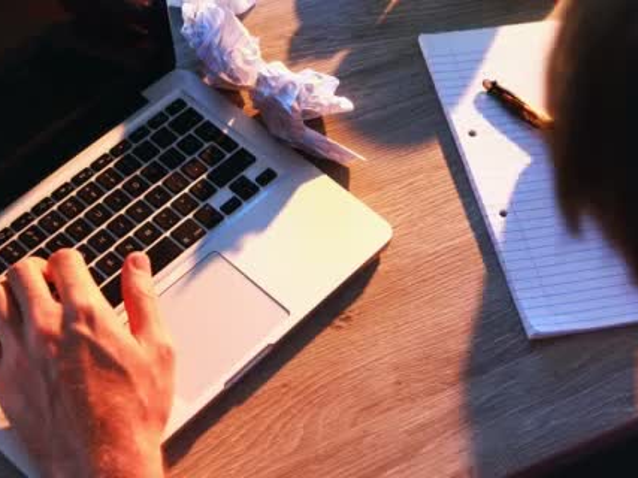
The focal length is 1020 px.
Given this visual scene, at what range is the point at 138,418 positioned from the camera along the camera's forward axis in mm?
732

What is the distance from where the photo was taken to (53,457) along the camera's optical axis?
0.72 metres

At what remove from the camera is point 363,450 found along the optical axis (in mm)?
762

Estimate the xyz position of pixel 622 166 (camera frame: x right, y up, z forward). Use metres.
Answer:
(0.17, 0.04, 0.58)

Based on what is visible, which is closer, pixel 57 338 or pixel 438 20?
pixel 57 338

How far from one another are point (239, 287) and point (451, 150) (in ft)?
0.80

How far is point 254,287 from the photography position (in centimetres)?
82

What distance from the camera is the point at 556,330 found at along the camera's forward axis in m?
0.82

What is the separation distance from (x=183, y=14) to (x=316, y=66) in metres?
0.13

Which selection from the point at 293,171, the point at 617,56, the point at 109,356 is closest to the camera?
the point at 617,56

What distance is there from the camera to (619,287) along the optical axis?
846 millimetres

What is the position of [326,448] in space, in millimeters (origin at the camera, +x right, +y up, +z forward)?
(6, -156, 762)

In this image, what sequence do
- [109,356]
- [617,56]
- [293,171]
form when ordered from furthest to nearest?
[293,171] → [109,356] → [617,56]

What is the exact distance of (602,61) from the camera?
1.83 feet

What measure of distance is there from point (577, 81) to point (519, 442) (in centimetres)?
31

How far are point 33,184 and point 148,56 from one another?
0.16 m

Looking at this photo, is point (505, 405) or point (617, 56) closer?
point (617, 56)

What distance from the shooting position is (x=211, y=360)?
78 centimetres

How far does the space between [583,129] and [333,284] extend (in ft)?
0.95

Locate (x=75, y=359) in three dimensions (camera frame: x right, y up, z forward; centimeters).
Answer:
(-18, -9, 74)

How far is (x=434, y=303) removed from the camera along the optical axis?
0.83 metres

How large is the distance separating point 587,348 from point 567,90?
0.98 feet
